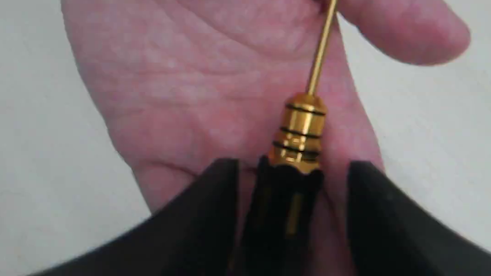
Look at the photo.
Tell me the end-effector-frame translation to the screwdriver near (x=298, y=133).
Right 0.1 centimeters, up 2.0 centimeters, back 0.3 centimeters.
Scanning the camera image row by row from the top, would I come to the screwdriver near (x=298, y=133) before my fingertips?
Yes.
